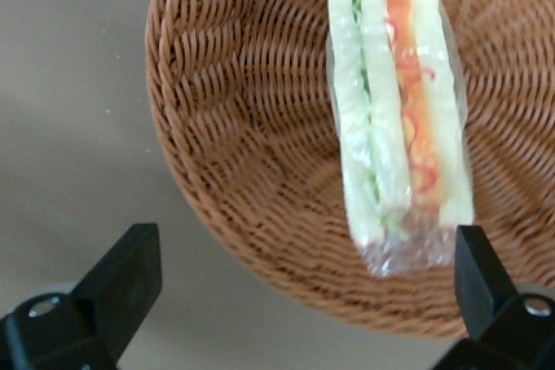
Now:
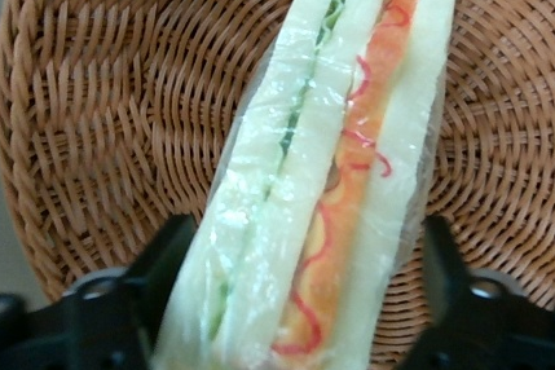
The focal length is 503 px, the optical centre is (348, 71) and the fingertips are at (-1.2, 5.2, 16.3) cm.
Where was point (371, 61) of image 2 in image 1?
[394, 17]
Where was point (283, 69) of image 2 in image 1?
[344, 46]
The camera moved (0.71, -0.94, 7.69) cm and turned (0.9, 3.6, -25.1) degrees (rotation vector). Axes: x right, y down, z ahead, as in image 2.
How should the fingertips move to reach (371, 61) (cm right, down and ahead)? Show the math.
Match in image 1: (394, 17)
Lens distortion: small
With the camera's turn undone = (394, 17) rotated by (-0.9, -3.6, 25.1) degrees = (380, 43)
Shift in y = 43 - 61 = -18 px
Pixels from centre = 43 - 71 = -28 px
Depth = (focal length * move down - pixels from centre * move ahead) / shift = (503 * (-0.94) - (-28) * 7.69) / (-18) = (-472.82 - (-215.32)) / (-18) = -257.5 / (-18) = 14.3 cm
Right of the camera = (x - centre x) * depth / focal length = (371 - 348) * 14.3 / 503 = 0.7 cm
Down from the camera = (y - centre y) * depth / focal length = (61 - 71) * 14.3 / 503 = -0.3 cm
Offset = (right, down, depth) - fingertips = (0.7, -0.3, 14.3) - (-1.2, 5.2, 16.3) = (1.9, -5.5, -2.0) cm
Between the fingers? no
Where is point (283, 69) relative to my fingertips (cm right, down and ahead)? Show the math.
Match in image 1: (344, 46)
Lens distortion: small
With the camera's turn undone = (344, 46) rotated by (-0.9, -3.6, 25.1) degrees = (323, 47)
Shift in x = 323 - 283 = 40 px
Pixels from centre = 323 - 348 = -25 px
Depth = (focal length * move right - pixels from centre * move ahead) / shift = (503 * 0.71 - (-25) * 7.69) / 40 = (357.13 - (-192.25)) / 40 = 549.38 / 40 = 13.7 cm
Right of the camera = (x - centre x) * depth / focal length = (283 - 348) * 13.7 / 503 = -1.8 cm
Down from the camera = (y - centre y) * depth / focal length = (69 - 71) * 13.7 / 503 = -0.1 cm
Offset = (right, down, depth) - fingertips = (-1.8, -0.1, 13.7) - (-1.2, 5.2, 16.3) = (-0.6, -5.3, -2.6) cm
Between the fingers? no
